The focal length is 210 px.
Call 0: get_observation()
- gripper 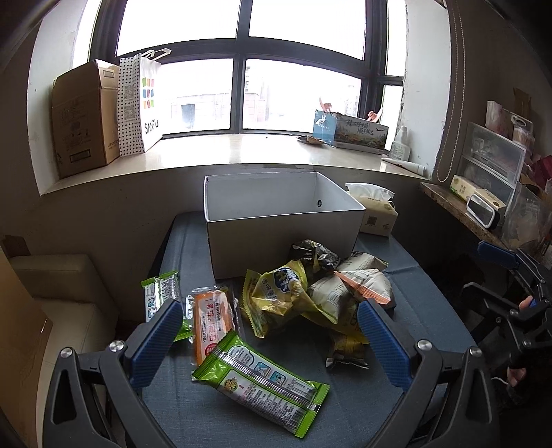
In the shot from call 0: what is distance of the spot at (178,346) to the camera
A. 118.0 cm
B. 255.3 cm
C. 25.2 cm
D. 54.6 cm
C
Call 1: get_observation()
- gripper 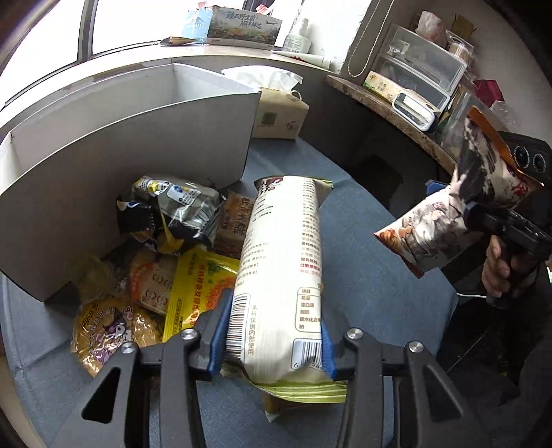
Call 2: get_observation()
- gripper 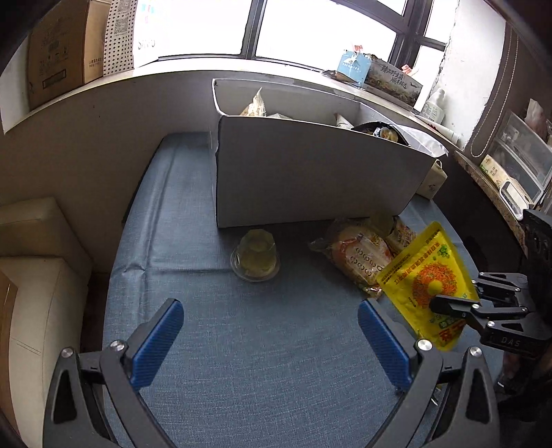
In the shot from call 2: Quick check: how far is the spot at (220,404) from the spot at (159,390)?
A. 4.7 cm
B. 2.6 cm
A
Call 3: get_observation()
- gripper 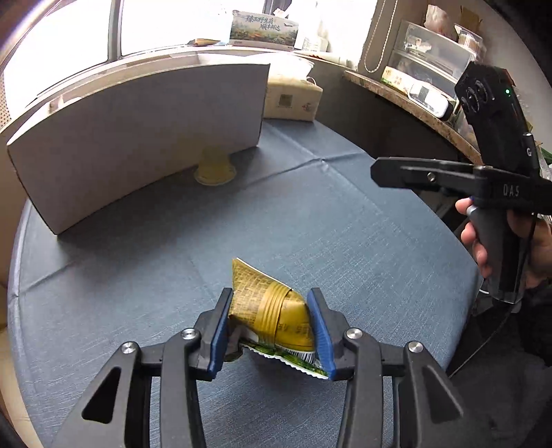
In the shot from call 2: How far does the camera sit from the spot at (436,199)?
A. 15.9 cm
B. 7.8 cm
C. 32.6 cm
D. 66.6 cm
D
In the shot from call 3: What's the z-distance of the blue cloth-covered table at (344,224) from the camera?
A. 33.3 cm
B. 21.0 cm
B
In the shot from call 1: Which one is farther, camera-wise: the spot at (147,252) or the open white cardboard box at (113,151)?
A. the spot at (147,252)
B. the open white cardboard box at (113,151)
A
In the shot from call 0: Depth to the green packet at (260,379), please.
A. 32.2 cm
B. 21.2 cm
B
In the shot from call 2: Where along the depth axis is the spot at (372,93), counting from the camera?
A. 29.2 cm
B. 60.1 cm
B
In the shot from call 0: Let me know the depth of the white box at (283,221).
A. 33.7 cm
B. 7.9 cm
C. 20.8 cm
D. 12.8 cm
A
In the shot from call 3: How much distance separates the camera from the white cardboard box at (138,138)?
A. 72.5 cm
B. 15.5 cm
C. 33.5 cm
B
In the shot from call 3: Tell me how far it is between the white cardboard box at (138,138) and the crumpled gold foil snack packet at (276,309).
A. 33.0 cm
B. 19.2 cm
B
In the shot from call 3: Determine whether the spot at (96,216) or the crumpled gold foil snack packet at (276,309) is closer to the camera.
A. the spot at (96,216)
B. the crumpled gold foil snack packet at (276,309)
B
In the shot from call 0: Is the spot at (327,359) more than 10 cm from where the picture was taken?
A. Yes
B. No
A
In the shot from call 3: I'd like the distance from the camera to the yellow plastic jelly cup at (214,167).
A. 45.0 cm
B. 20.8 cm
B
